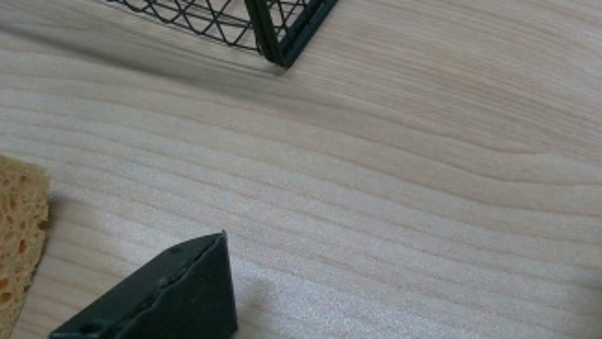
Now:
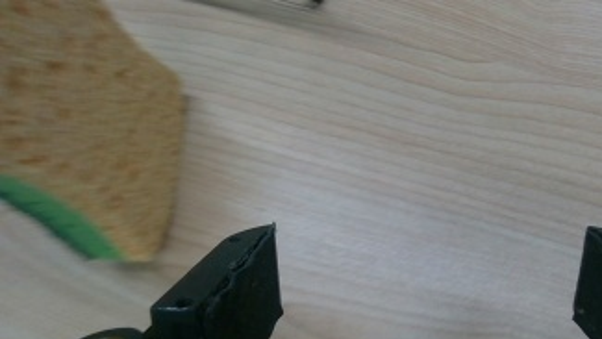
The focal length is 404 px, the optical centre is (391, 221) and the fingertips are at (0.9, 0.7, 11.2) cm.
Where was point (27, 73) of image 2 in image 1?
out of view
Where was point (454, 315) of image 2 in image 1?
out of view
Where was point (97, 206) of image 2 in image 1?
out of view
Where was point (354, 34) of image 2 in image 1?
[333, 109]
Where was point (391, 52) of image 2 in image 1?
[385, 137]
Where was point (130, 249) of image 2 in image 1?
out of view
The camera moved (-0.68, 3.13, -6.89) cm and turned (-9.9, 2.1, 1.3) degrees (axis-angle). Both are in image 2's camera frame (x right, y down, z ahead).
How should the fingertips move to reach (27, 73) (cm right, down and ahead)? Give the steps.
Same point in image 1: out of view, so can't triangulate
Depth ≈ 9.9 cm
Right of the camera = (x − centre x) × depth / focal length = (27 − 391) × 9.9 / 404 = -8.9 cm
Down from the camera = (y − centre y) × depth / focal length = (73 − 221) × 9.9 / 404 = -3.6 cm
From the fingertips = (right, down, depth) − fingertips = (-8.9, -3.6, 9.9) − (0.9, 0.7, 11.2) = (-9.8, -4.3, -1.3) cm
Would closing now pinch that exact spot? no
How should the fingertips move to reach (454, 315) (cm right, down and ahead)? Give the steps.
Same point in image 1: out of view, so can't triangulate
Depth ≈ 15.0 cm
Right of the camera = (x − centre x) × depth / focal length = (454 − 391) × 15.0 / 404 = 2.3 cm
Down from the camera = (y − centre y) × depth / focal length = (315 − 221) × 15.0 / 404 = 3.5 cm
From the fingertips = (right, down, depth) − fingertips = (2.3, 3.5, 15.0) − (0.9, 0.7, 11.2) = (1.4, 2.8, 3.8) cm
Would closing now pinch that exact spot? no
